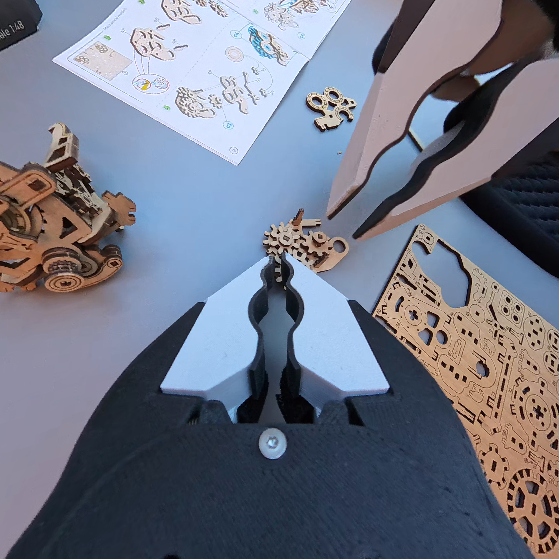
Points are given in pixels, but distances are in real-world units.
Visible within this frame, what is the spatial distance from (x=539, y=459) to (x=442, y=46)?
26.0 centimetres

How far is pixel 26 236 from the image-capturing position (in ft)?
0.29

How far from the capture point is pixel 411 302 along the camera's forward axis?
0.587ft

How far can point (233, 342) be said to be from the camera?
7.8 centimetres

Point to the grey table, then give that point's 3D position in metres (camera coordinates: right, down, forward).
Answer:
[193, 210], at (-0.058, -0.046, 0.158)

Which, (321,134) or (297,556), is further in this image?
(321,134)

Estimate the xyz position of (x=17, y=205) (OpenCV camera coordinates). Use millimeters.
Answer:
(-95, -27, 87)

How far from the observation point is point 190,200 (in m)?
0.16

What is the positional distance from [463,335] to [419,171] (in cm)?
13.7

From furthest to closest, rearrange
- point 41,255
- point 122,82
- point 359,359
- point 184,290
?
point 122,82 → point 184,290 → point 41,255 → point 359,359

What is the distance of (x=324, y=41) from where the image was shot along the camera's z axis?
24.5 cm

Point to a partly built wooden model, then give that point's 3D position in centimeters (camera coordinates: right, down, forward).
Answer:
[52, 228], at (-9.5, -2.1, 10.0)

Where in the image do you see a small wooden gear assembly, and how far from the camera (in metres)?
[303, 243], 0.163 metres

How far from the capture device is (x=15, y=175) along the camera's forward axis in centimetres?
8.2

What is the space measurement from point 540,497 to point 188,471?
9.79 inches

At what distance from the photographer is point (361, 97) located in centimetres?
23.4

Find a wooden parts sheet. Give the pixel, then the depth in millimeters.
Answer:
(486,378), 176 millimeters

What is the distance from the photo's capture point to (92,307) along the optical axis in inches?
5.05

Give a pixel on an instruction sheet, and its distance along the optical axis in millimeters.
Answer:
(193,72), 189 millimeters

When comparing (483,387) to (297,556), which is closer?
(297,556)

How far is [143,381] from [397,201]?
0.421ft

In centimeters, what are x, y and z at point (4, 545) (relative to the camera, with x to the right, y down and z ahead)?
(-11.2, 10.9, 9.7)
